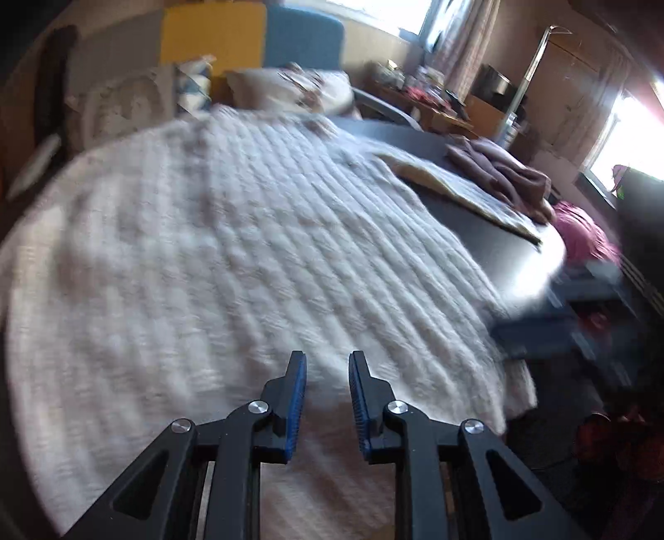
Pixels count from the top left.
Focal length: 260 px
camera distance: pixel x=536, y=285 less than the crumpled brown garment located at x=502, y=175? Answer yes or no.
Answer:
yes
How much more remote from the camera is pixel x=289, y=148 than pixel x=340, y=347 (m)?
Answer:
around 0.140 metres
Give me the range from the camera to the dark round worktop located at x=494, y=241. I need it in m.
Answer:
around 0.301 metres
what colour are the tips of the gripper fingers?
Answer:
the gripper's fingertips are dark blue.
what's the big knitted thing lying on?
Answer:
a dark rounded tabletop
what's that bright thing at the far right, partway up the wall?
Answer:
a window
